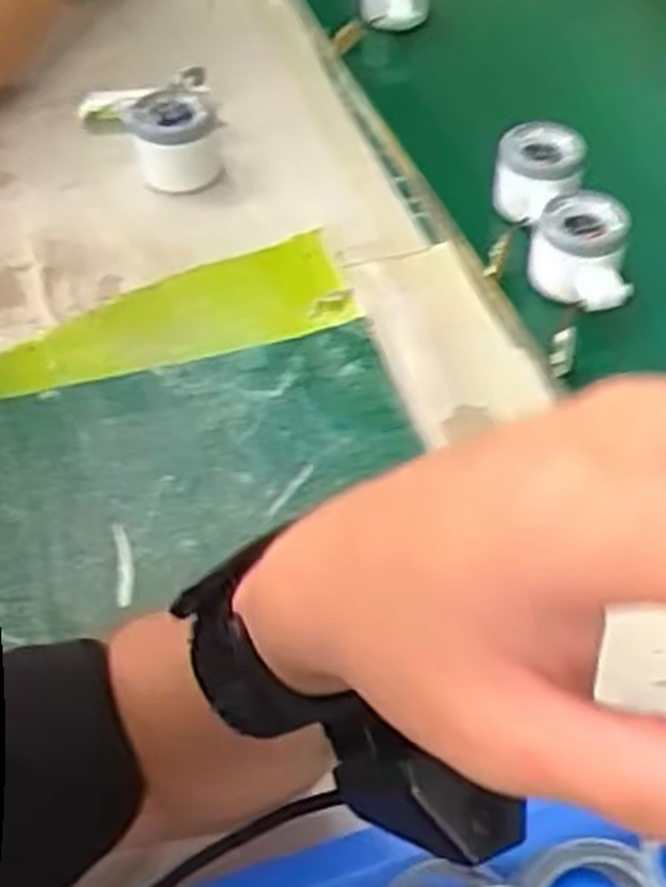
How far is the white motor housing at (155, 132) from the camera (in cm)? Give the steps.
Edge pixels: (81, 121), (209, 88)
True size ≈ 9.8 cm
Size in pixels = √((209 - 81)² + (121 - 88)²) = 132 px
Focal length ≈ 1020 px
Depth = focal length × true size / size in pixels = 1020 × 9.8 / 132 = 75.7 cm
